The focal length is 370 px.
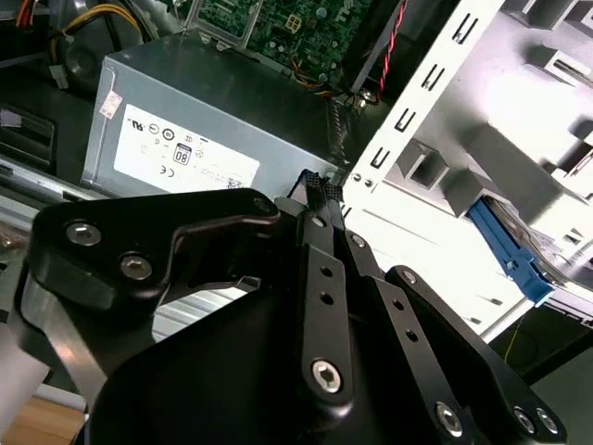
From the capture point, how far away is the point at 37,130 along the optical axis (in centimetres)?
20.9

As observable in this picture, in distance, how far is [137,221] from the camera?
82mm

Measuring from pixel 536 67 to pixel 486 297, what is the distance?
0.913ft

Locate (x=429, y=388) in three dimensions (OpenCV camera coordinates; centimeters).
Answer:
(2.6, 3.2, 7.0)

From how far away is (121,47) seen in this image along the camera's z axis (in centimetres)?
31.8

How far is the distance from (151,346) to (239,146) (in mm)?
152

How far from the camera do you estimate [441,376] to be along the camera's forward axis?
0.075 m

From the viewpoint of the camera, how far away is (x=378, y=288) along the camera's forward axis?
3.83 inches

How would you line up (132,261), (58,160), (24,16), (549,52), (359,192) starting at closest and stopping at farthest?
1. (132,261)
2. (359,192)
3. (58,160)
4. (24,16)
5. (549,52)

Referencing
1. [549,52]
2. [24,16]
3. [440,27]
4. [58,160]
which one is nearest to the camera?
[440,27]

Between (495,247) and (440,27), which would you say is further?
(495,247)

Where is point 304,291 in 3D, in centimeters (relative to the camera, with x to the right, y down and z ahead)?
(0.2, 1.6, 8.2)

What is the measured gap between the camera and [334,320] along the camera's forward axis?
0.078 m

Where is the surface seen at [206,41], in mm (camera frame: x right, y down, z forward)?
(-68, -138, 279)

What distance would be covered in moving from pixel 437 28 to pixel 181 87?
0.422 feet

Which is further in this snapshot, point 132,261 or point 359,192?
point 359,192

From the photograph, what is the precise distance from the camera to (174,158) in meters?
0.210

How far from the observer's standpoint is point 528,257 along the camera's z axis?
0.869ft

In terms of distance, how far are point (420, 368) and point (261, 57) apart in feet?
0.952

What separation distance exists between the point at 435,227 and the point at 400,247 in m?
0.045

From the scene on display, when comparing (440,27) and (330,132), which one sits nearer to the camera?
(440,27)

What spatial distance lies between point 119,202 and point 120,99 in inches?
5.29

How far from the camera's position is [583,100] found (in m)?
0.323
